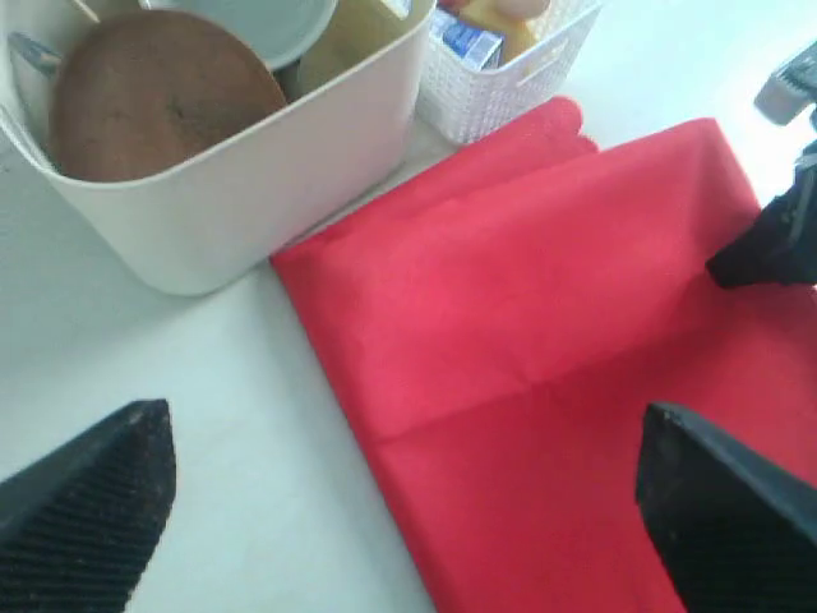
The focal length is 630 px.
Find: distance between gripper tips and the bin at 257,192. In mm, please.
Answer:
263 mm
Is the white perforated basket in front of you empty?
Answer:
No
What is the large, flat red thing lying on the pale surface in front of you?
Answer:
A piece of folded red fabric
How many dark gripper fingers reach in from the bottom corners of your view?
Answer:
Two
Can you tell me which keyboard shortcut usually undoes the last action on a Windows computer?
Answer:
Ctrl+Z
